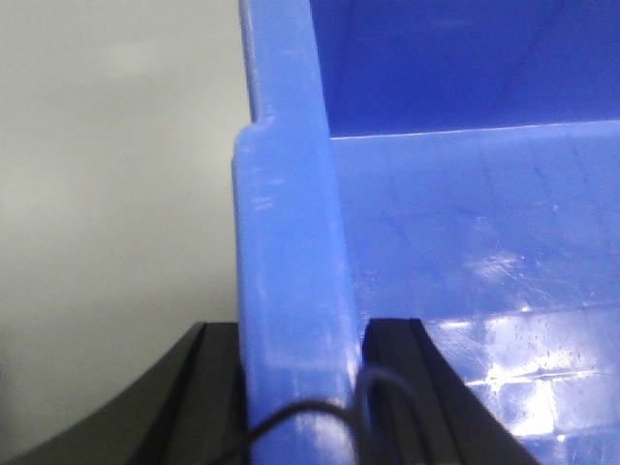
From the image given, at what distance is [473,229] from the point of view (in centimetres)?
28.8

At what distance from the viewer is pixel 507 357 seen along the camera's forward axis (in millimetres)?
263

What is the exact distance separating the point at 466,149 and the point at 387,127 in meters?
0.054

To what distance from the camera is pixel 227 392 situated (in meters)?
0.083

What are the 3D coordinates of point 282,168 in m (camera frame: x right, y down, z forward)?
(-0.003, -0.009, 0.094)

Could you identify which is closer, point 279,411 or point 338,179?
point 279,411

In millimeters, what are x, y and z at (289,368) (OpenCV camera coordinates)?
(-2, 26, 79)

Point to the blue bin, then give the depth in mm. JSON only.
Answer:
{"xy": [465, 243], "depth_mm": 284}

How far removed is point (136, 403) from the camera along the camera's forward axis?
7.6cm

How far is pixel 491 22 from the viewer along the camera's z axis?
0.735ft

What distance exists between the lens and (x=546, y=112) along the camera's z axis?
305 millimetres

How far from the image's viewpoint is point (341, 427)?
0.078 meters

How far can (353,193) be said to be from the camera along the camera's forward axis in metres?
0.289

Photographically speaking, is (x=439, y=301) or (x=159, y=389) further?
(x=439, y=301)

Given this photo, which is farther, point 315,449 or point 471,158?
point 471,158

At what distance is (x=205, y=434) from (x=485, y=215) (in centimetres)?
25.4

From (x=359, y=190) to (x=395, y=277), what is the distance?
0.057 m

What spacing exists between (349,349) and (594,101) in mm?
292
